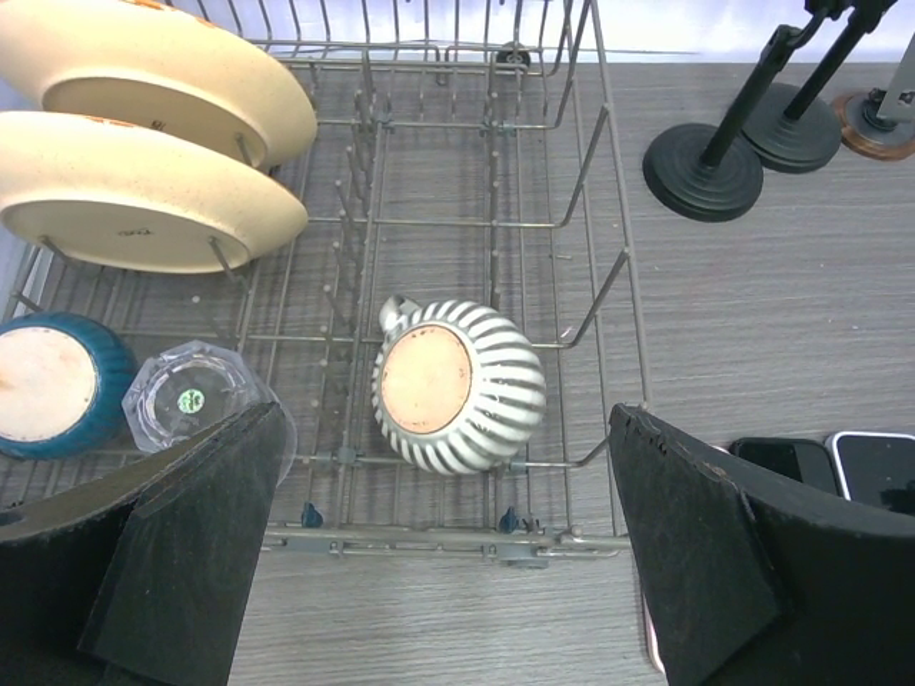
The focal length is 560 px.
the plate seen at <140, 63> forward separation from fingertips along the gripper's pointing direction - 0.238 m.
gap fingertips the phone seen at <802, 460> - 0.373 m.
